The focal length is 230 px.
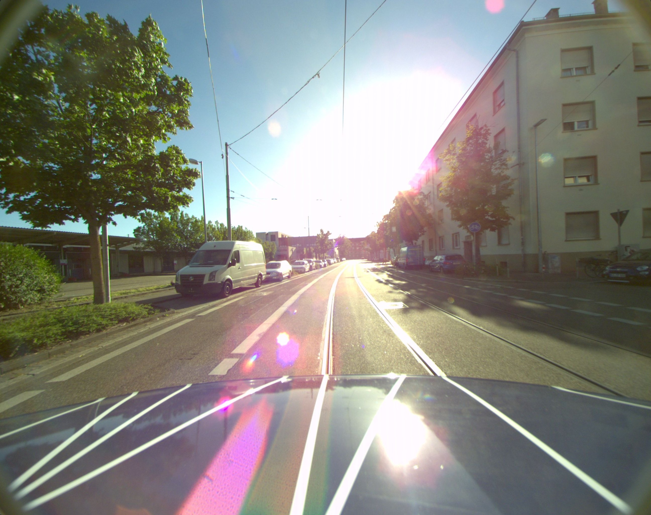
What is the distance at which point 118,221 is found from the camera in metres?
5.99

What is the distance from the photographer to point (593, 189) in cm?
1319

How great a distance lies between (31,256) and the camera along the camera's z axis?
7374 millimetres

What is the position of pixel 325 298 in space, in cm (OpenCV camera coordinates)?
(-5, 161, 956)

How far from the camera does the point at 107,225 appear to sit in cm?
574

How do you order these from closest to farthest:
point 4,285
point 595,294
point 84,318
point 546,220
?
point 84,318
point 4,285
point 595,294
point 546,220

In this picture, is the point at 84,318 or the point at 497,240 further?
the point at 497,240

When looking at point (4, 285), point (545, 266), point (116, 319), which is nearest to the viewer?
point (116, 319)

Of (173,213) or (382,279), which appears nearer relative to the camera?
(173,213)

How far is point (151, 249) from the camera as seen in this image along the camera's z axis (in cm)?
3286

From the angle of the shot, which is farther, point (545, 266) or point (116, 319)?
point (545, 266)

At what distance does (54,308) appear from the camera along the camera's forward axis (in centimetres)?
770

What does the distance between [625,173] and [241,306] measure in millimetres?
21633

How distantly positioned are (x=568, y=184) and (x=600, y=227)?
9.87ft

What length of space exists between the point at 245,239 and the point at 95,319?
51.0 meters

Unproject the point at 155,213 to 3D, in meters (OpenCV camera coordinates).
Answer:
(-4.56, -1.24, 6.08)

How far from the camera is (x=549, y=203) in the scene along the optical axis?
13.4 meters

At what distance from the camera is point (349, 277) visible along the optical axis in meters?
18.9

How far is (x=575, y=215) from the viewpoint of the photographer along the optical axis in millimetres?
13459

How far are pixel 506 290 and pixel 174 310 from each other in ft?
42.2

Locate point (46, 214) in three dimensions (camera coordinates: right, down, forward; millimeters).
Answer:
(-6025, -970, 4912)

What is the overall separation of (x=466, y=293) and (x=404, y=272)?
42.8 feet

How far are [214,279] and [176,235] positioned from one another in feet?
98.8
